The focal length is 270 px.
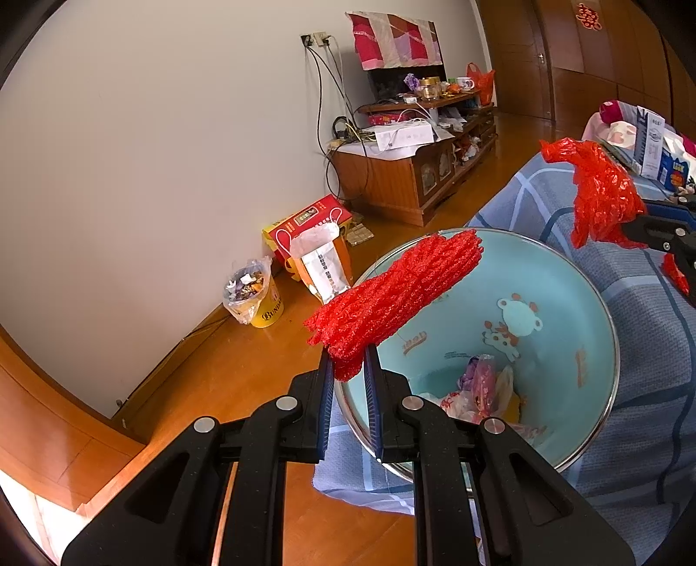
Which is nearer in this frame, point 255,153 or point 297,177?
point 255,153

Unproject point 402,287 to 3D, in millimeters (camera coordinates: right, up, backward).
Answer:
(25, 0, -126)

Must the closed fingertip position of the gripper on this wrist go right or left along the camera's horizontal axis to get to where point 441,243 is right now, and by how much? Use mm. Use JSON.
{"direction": "right", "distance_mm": 53}

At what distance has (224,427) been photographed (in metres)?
0.067

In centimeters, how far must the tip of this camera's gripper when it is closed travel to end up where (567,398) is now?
21.0

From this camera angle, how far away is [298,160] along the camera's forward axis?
1206mm

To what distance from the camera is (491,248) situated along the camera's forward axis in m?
0.239

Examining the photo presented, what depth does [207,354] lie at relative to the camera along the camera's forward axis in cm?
105.2

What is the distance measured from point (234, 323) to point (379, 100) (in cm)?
140.1

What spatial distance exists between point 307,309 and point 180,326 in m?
0.606

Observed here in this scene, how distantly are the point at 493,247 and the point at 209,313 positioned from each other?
1.216 metres

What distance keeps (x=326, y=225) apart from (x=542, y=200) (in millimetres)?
875

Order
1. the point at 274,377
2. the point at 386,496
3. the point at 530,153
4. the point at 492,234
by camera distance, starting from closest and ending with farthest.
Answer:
the point at 492,234 → the point at 386,496 → the point at 274,377 → the point at 530,153

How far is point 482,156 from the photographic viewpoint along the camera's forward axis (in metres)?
1.697

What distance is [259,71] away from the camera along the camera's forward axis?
2.841 ft

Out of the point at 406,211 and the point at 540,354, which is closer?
the point at 540,354

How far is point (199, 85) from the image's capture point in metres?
0.728

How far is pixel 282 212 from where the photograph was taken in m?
1.251

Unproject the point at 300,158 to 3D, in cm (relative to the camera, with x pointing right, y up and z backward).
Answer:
(-23.6, 63.4, -120.8)

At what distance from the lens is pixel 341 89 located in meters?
1.173

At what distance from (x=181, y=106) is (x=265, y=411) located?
3.845ft

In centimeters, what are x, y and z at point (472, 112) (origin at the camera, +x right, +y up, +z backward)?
(86.1, 120.7, -143.7)

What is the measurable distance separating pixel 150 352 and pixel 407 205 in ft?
4.617

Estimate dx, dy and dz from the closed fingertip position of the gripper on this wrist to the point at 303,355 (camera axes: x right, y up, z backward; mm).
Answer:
(-161, -210, -809)

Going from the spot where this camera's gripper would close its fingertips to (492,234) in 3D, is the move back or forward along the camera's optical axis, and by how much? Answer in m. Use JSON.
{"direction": "forward", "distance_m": 0.100}

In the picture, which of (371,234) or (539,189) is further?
(371,234)

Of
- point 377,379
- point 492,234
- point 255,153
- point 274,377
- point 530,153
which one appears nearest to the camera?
point 377,379
